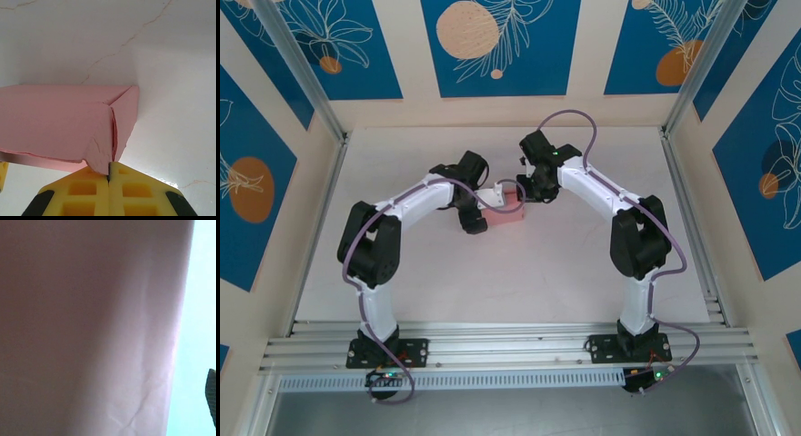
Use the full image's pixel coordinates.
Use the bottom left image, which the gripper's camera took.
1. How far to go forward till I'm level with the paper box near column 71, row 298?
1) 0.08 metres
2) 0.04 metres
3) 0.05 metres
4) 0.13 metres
3
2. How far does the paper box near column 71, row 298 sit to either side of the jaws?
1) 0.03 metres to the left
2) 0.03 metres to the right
1
